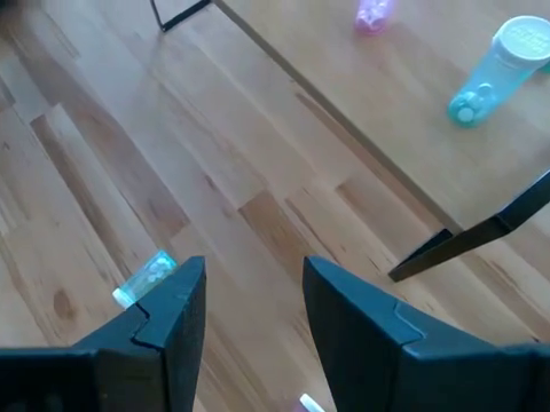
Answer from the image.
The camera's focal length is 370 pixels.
Need depth of the pink white-capped bottle at [367, 17] from the camera. Measure in centimeters. Format: JSON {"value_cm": 25}
Need depth of the white cap at [527, 40] from the camera. Measure in centimeters. Format: JSON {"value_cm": 17}
Should the TCP slide left or right to align with the white cap at [527, 40]? Format: JSON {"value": "right"}
What direction, left or right, puts the gripper in line with the pink white-capped bottle at [367, 17]? Format: JSON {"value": "right"}
In the gripper's own coordinates, how far up or down is the white cap at [527, 40] from its approach axis, in centimeters? Format: JSON Positive means down. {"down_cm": -7}
Which vertical way does the arm shift, in its camera's picture, to aim straight at the pink white-capped bottle at [367, 17]? Format: JSON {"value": "up"}
